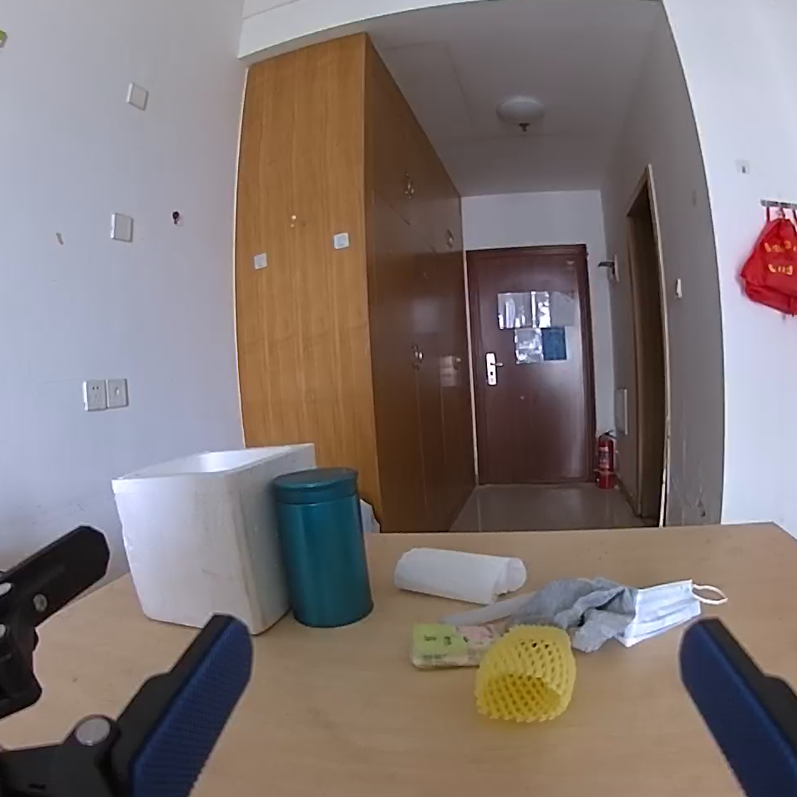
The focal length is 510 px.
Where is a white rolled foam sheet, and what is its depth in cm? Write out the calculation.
Pixel: (461, 573)
Opposite edges: (395, 569), (524, 584)
Apparent span = √((524 − 395)² + (584 − 569)²) = 130 px
Physical span ≈ 14.0 cm
Distance = focal length × physical span / apparent span = 510 × 14.0 / 130 = 54.9 cm
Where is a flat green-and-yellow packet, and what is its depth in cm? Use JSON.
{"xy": [444, 644], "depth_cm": 40.2}
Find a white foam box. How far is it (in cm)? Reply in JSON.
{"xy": [206, 540], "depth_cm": 43.2}
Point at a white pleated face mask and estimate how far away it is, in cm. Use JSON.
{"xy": [666, 611], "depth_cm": 41.5}
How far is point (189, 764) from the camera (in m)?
0.074
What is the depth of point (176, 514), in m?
0.433
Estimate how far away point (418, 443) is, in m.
2.541
